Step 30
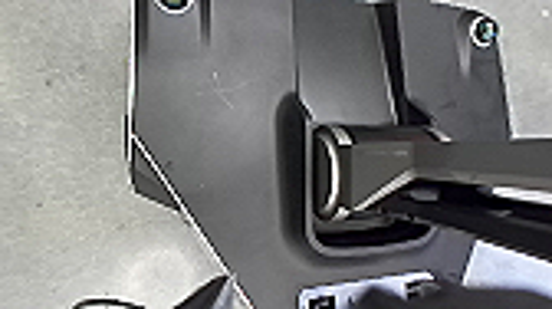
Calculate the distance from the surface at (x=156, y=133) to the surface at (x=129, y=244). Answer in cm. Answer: around 41.4 centimetres
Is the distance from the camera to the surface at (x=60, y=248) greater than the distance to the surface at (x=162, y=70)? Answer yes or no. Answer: yes
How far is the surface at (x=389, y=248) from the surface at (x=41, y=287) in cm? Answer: around 71.3 centimetres
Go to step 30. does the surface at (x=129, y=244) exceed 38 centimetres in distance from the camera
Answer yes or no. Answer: yes
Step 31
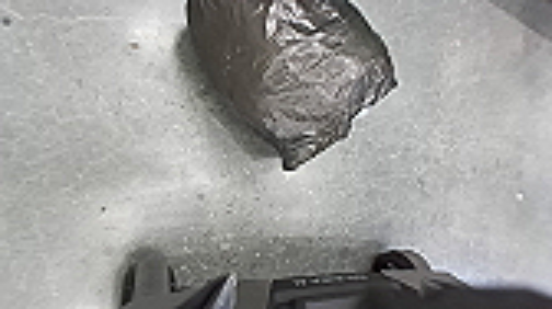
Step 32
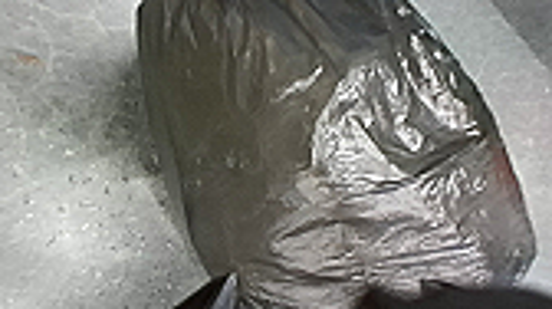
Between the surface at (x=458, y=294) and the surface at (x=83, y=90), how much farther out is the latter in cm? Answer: around 20.0 centimetres
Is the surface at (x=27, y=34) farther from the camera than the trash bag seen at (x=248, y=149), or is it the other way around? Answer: the surface at (x=27, y=34)
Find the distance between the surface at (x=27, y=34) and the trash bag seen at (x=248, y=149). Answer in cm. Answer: around 24.6 centimetres
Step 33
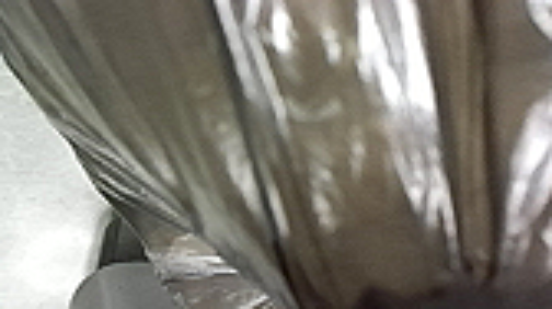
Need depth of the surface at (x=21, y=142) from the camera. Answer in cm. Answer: around 40.7 centimetres
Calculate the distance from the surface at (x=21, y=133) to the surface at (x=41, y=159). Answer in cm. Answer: around 4.2 centimetres
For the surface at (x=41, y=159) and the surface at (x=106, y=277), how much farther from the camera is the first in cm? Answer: around 11.3 centimetres
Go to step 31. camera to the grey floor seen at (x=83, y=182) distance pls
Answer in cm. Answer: around 51.3 centimetres
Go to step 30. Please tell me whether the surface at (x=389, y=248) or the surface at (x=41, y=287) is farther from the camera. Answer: the surface at (x=41, y=287)
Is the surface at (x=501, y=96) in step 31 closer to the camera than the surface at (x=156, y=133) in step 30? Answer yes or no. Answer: no
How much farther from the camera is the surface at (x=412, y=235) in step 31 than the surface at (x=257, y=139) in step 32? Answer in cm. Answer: 70.1 centimetres
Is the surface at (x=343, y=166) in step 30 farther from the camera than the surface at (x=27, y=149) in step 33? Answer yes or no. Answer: no
